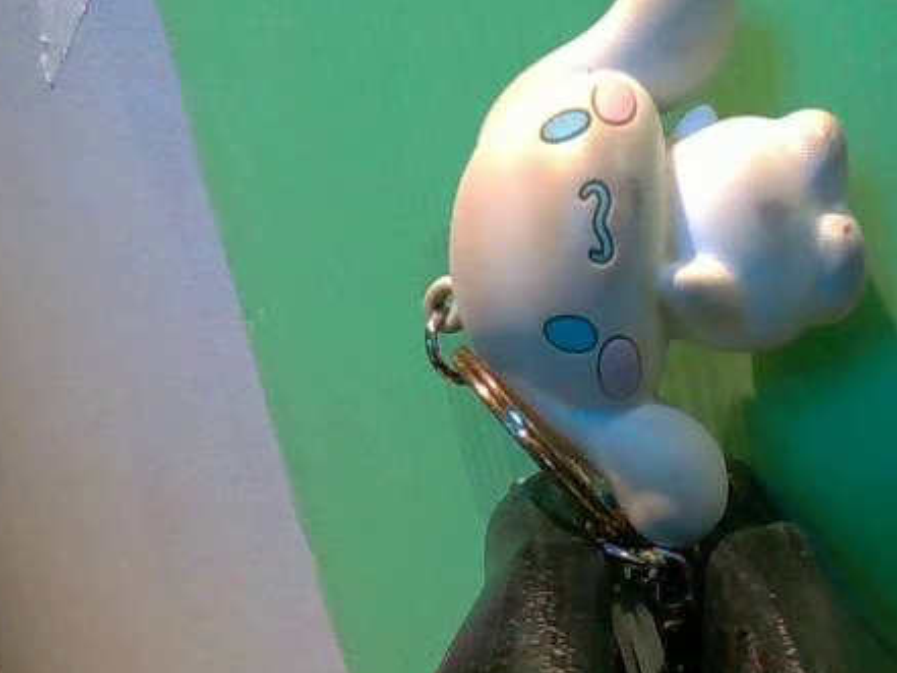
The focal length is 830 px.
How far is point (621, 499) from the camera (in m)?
0.08
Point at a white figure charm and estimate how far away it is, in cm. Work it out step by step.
Pixel: (609, 240)
Edges: (517, 391), (824, 112)
Apparent size = √((824 - 517)² + (391 - 112)²) = 415 px
Actual size ≈ 4.0 cm
Depth = focal length × actual size / apparent size = 830 × 4.0 / 415 = 8.0 cm
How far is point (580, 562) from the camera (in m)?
0.08
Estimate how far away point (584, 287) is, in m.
0.08
